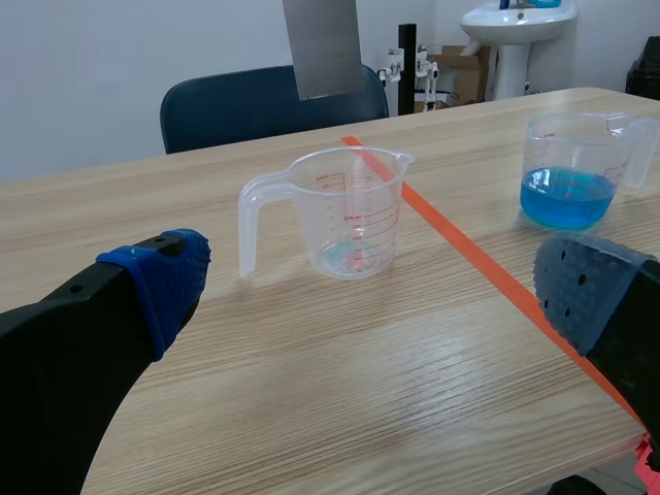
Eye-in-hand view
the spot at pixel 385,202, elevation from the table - 7.3 centimeters
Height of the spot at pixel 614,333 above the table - 14.0 centimeters
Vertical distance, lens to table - 20.7 centimeters
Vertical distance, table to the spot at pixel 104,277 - 16.3 centimeters
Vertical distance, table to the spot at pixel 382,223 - 5.4 centimeters
